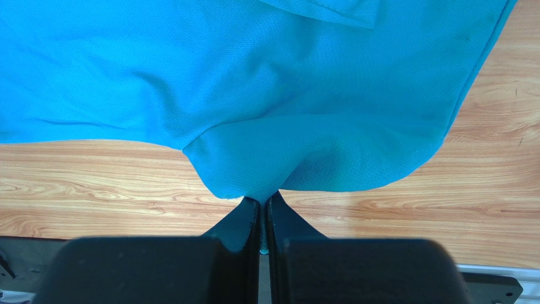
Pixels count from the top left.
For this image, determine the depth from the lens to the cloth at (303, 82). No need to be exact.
186 millimeters
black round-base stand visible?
no
